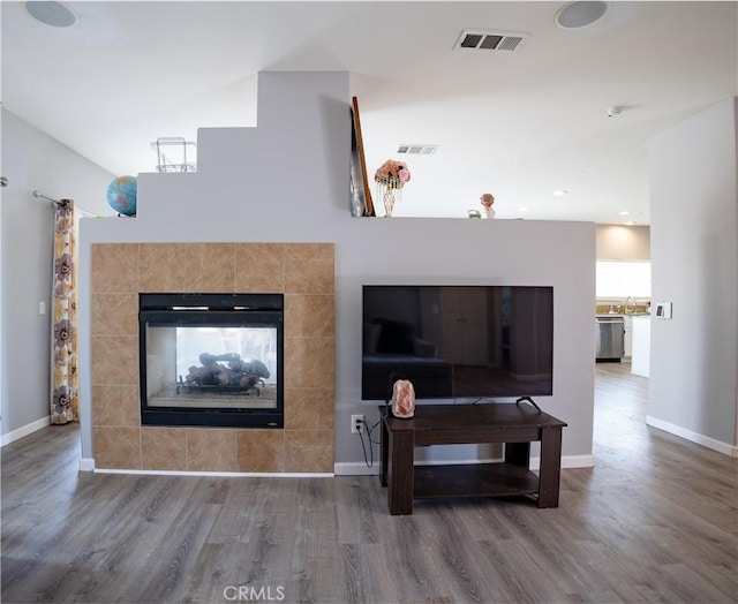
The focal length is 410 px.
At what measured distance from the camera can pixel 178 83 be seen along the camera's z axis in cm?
293

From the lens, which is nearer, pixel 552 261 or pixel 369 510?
pixel 369 510

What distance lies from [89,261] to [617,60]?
376 centimetres

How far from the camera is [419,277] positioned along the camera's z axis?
282 centimetres

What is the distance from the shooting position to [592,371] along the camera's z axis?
2.91 metres

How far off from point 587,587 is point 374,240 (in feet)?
7.04

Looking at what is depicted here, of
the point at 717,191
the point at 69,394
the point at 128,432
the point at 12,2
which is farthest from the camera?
the point at 69,394

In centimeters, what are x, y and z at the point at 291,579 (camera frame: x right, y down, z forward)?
(-34, 120, 177)

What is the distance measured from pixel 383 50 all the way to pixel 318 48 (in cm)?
41

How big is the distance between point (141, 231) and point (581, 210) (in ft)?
22.5

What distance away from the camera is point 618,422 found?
401cm

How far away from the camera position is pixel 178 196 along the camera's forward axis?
2777 mm

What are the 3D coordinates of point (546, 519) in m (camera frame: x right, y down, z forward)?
(0.98, 1.21, 2.27)

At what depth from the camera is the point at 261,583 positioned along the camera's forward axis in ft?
5.69

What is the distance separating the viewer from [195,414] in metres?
2.77

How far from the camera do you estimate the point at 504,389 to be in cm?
265

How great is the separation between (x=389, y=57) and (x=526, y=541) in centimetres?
293

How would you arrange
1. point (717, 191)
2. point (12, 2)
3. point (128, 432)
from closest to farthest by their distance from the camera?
point (12, 2) → point (128, 432) → point (717, 191)

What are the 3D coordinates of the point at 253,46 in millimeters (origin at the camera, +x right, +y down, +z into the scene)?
(-718, -1581, 2525)

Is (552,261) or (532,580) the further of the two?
(552,261)

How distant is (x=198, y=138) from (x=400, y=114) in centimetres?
165

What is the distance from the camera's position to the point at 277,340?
2766 millimetres

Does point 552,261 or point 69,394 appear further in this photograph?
point 69,394
